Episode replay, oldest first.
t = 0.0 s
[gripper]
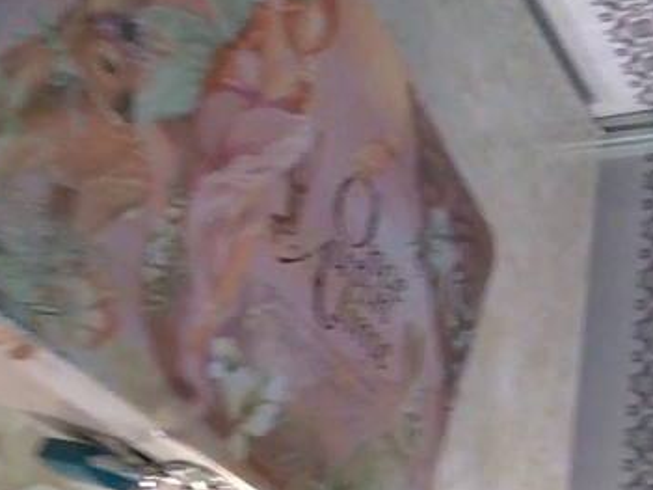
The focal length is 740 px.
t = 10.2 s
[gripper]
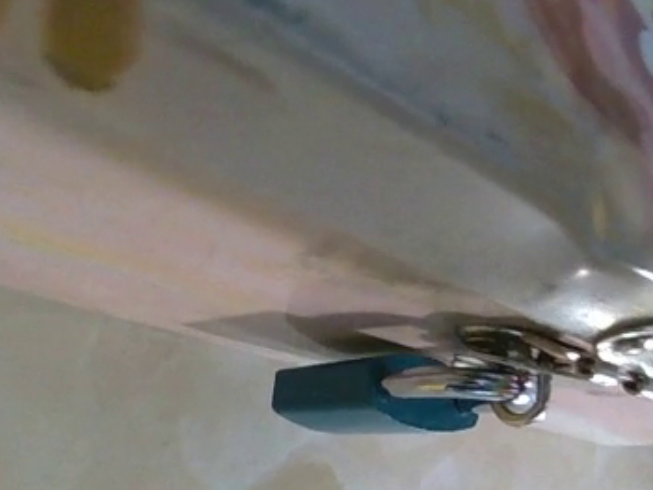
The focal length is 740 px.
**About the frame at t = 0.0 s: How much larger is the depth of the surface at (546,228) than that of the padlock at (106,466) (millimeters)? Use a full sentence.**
Compared with the padlock at (106,466), the surface at (546,228) is farther from the lens by 441 mm.

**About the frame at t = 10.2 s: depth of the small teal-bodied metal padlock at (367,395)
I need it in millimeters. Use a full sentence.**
Looking through the camera, the small teal-bodied metal padlock at (367,395) is about 99 mm away.

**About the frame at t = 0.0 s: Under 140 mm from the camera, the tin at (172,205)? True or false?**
false

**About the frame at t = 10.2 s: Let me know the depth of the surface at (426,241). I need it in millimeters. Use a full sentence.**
Measured from the camera, the surface at (426,241) is 66 mm away.

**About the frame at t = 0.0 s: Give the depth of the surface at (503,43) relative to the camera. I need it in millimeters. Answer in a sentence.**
The distance from the camera to the surface at (503,43) comes out to 604 mm.

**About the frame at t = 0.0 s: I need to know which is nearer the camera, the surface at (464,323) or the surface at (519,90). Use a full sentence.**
For the surface at (464,323) versus the surface at (519,90), closer to the camera is the surface at (464,323).

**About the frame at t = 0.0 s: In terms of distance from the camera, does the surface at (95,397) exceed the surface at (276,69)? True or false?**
false

